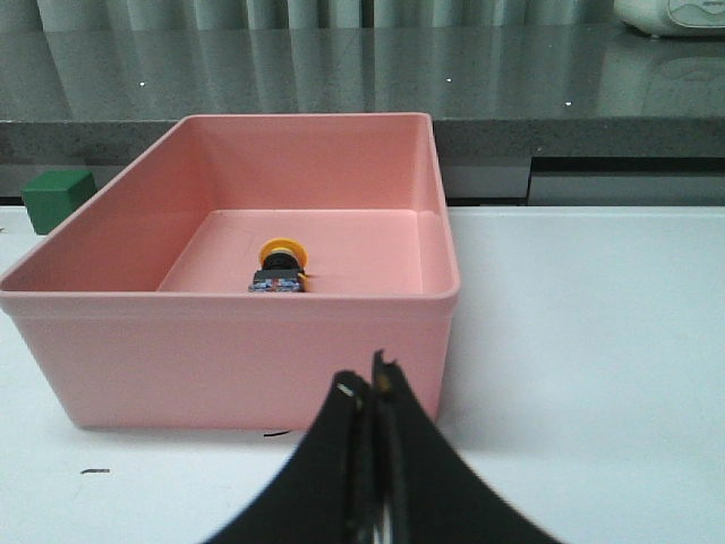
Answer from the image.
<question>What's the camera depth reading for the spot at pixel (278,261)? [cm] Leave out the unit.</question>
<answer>43.7</answer>
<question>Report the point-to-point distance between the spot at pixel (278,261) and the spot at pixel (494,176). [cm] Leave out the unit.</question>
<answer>26.4</answer>
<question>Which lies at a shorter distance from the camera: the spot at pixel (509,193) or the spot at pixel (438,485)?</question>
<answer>spot at pixel (438,485)</answer>
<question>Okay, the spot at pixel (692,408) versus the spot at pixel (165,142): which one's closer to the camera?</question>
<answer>spot at pixel (692,408)</answer>
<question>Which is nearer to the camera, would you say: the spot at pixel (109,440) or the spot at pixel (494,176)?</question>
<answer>spot at pixel (109,440)</answer>
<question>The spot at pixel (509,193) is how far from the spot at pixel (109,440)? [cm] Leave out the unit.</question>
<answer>43.8</answer>
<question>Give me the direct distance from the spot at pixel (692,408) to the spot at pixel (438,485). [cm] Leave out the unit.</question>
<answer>33.1</answer>
